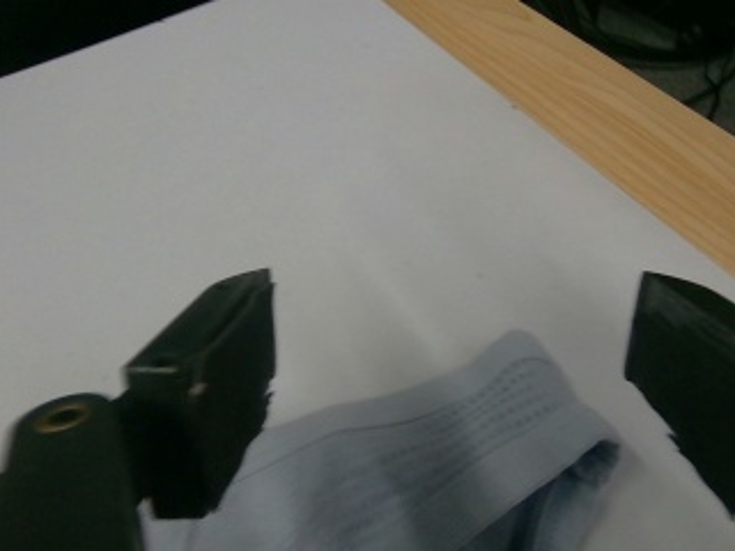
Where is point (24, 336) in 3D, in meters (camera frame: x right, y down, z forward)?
(-0.137, 0.024, 0.209)

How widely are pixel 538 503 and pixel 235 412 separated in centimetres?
10.9

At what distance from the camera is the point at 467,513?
135mm

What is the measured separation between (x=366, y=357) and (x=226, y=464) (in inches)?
4.52

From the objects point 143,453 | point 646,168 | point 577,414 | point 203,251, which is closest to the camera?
point 143,453

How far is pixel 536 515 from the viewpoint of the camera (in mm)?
145

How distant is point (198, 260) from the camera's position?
0.22 metres

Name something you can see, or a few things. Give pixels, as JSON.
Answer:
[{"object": "ribbed hem", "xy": [467, 458]}]

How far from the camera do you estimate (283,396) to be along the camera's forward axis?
183mm

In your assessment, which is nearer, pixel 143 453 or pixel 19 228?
pixel 143 453

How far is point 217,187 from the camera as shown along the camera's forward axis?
0.804ft

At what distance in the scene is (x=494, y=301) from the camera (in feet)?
0.64

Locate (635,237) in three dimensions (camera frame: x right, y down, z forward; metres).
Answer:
(0.114, -0.016, 0.205)

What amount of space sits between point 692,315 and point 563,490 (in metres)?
0.09

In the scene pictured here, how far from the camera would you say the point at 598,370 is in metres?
0.17

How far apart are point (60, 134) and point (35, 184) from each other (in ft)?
0.12

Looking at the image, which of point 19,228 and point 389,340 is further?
point 19,228

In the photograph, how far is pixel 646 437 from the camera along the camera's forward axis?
16.1 centimetres
